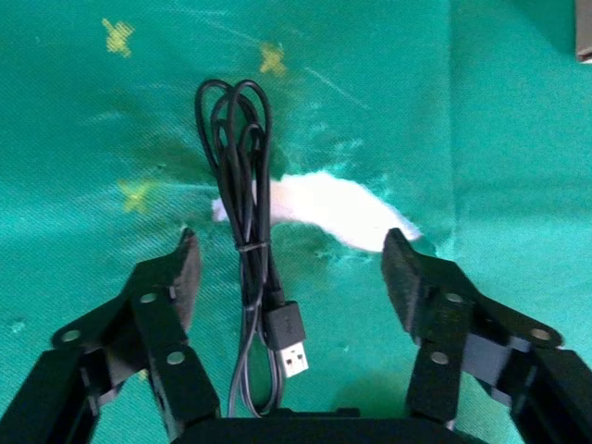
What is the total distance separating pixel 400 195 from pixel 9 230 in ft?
0.588

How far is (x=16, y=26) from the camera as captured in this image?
0.501 feet

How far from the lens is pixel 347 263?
20.2 cm

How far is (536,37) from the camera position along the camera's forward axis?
233 mm

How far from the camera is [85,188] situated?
163 millimetres

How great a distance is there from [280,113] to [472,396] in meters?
0.185

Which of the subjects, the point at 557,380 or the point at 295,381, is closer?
the point at 557,380

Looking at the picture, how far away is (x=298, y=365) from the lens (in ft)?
0.593

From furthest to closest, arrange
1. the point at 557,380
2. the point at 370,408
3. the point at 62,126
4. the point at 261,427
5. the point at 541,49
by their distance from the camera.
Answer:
the point at 541,49, the point at 370,408, the point at 62,126, the point at 557,380, the point at 261,427

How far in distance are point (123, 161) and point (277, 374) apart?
120 millimetres

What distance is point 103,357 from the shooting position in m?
0.095

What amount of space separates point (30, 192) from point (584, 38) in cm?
29.2

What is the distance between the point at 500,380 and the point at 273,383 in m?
0.111

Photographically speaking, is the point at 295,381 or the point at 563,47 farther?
the point at 563,47

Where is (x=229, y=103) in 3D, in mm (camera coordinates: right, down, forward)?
(-29, -51, 172)

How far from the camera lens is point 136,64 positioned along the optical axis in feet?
0.550

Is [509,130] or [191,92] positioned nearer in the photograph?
[191,92]

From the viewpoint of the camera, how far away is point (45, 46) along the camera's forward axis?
156 mm

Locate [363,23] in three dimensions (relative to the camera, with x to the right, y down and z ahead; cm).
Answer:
(3.3, -9.7, 20.0)

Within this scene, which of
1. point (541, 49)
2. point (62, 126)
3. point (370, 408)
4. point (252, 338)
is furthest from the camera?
point (541, 49)

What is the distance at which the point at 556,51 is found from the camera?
23.8cm

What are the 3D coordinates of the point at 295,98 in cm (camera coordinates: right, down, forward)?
(-0.1, -5.8, 19.1)

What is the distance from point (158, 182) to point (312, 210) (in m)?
0.072
